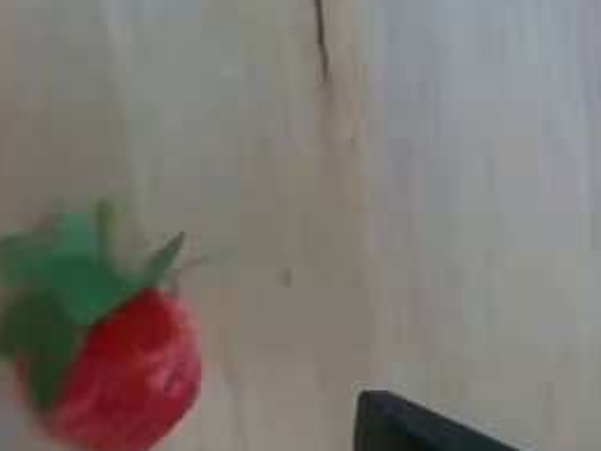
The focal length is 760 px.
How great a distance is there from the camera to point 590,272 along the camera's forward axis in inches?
6.72

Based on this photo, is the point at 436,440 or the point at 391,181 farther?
the point at 391,181

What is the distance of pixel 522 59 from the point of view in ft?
0.53

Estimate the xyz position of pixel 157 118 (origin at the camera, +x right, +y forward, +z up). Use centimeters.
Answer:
(-2.6, 13.7, 1.9)

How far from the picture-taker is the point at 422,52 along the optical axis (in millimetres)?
153

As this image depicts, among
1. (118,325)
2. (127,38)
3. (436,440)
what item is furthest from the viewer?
(127,38)

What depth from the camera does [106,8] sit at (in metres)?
0.13

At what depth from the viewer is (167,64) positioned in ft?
0.45

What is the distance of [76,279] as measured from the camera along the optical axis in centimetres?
12.0

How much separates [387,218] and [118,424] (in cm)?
6.8

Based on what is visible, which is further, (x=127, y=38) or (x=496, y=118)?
(x=496, y=118)

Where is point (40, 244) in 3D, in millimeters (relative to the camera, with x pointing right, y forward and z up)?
(-45, 129, -3)

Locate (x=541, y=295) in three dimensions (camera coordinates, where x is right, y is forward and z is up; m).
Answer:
(0.047, 0.168, -0.015)

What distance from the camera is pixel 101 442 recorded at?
114 millimetres

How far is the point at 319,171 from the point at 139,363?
0.179 feet

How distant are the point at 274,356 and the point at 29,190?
0.185ft

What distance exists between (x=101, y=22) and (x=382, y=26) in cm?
5.1

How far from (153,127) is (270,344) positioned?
47mm

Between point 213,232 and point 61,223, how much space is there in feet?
0.09

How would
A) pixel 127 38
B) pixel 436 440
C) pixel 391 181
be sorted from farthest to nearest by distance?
pixel 391 181 → pixel 127 38 → pixel 436 440

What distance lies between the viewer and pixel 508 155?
161 mm

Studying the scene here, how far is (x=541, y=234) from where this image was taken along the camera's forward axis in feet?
0.54

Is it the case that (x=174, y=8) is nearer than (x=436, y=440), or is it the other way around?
(x=436, y=440)
